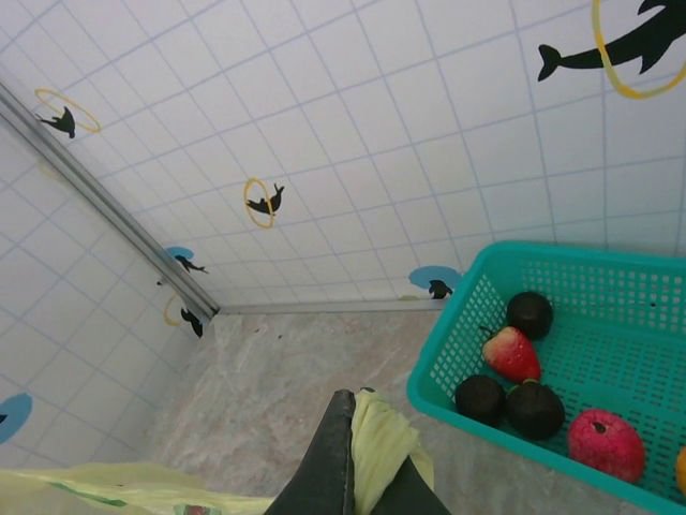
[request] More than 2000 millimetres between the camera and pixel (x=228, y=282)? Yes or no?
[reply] No.
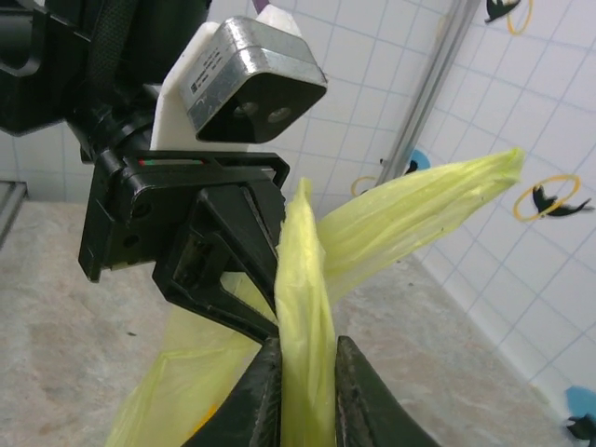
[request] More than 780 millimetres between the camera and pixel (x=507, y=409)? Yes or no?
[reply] No.
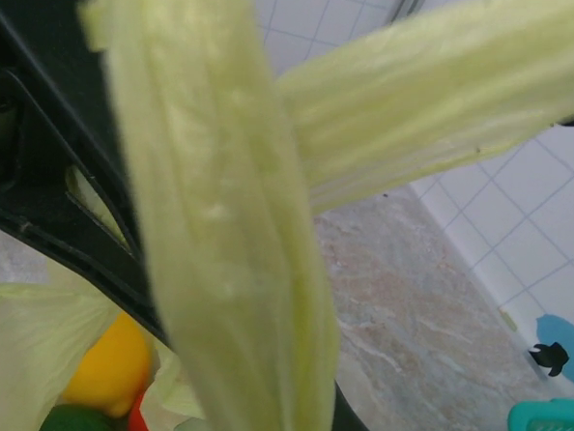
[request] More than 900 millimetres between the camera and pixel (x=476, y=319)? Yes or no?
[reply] No.
